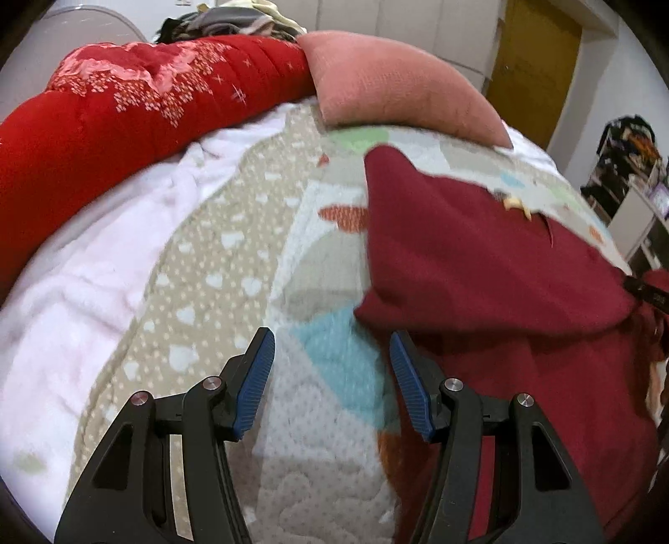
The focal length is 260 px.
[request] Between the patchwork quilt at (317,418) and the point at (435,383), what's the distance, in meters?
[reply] About 0.066 m.
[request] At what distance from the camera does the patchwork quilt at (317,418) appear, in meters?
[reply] About 0.114 m.
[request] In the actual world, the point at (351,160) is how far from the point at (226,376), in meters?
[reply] About 0.288 m.
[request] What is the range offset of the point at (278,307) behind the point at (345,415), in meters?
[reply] About 0.040 m.
